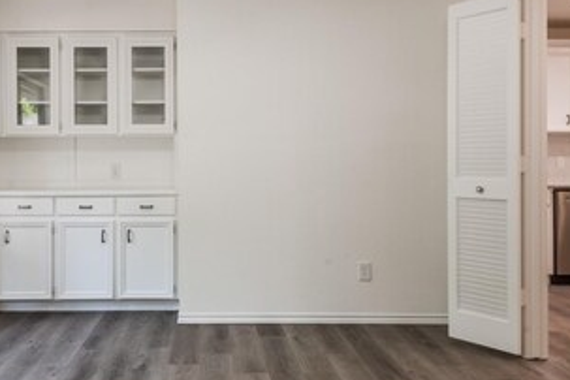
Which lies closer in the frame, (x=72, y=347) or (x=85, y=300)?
(x=72, y=347)

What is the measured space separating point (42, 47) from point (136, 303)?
7.32ft

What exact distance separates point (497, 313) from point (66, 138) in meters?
3.43

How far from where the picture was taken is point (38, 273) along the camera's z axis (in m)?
3.59

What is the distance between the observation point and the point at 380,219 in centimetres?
377

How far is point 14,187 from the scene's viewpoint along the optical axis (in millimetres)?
3834

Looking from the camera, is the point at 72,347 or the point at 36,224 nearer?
the point at 72,347

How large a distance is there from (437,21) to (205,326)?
2.79m

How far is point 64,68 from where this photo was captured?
376cm

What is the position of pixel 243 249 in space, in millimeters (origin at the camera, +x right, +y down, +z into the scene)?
(-334, 432, 3645)

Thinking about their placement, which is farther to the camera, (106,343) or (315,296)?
(315,296)

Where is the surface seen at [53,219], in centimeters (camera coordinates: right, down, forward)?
(-182, 23, 360)

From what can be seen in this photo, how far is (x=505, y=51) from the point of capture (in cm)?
320

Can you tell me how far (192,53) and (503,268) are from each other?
2.48 m

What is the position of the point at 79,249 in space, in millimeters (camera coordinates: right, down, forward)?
(-1615, 463, 3645)

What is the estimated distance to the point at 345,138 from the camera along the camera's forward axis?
3706 millimetres

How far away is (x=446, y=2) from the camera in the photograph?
3.78 metres

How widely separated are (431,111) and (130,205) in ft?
7.72

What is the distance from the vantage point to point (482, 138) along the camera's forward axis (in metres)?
3.31

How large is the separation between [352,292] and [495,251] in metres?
1.00

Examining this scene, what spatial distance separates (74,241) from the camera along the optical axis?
11.9ft
